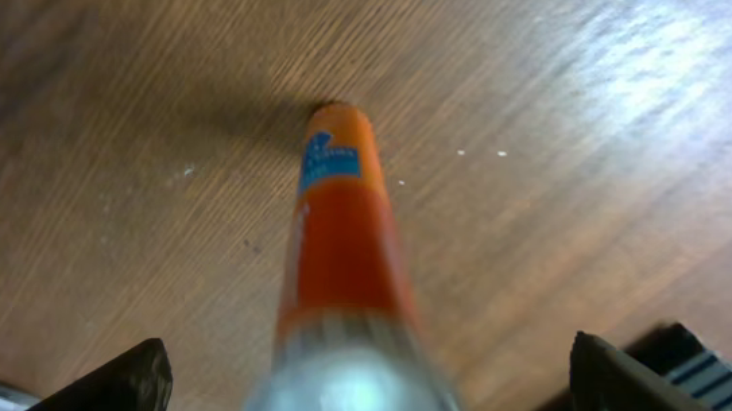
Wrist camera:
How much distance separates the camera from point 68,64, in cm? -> 16.1
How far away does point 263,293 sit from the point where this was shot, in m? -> 0.219
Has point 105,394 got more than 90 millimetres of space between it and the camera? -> No.
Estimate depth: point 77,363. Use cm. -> 23.4
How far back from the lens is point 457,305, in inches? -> 9.1
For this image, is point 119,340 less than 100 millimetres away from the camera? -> No.
